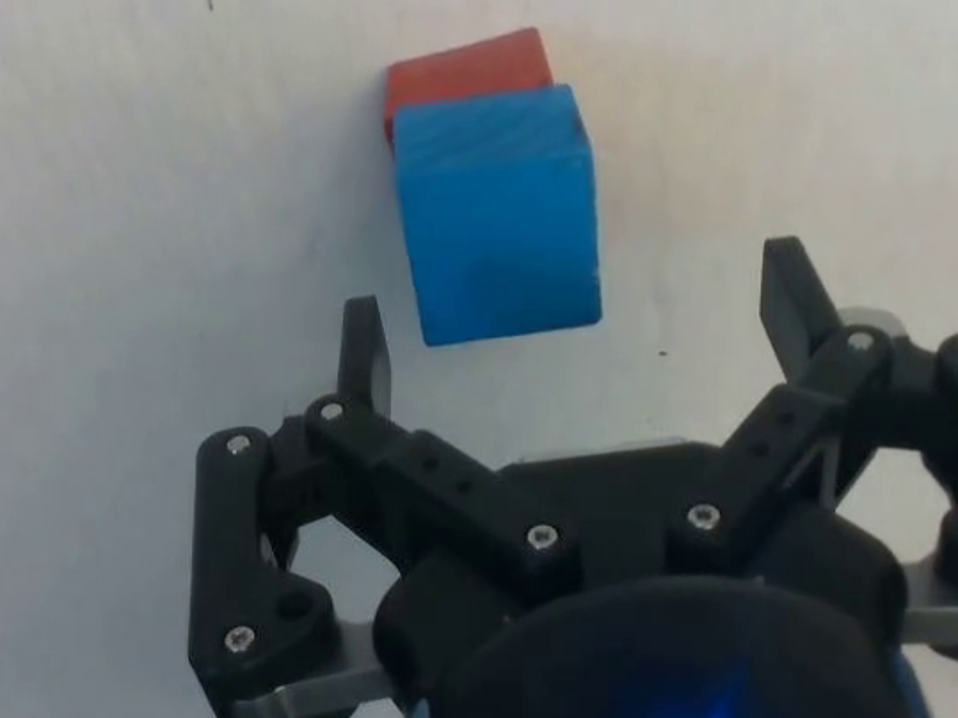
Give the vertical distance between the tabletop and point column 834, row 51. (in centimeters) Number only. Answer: 0.0
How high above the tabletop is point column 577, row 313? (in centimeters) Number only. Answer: 9.7
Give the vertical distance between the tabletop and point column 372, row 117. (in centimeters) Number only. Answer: 0.0
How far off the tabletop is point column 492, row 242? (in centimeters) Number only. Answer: 9.6
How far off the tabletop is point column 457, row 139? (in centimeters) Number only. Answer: 7.9
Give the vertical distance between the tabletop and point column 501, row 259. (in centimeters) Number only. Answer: 9.6
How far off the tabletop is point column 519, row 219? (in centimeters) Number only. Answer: 9.7
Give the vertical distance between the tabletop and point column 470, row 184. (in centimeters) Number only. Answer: 9.6
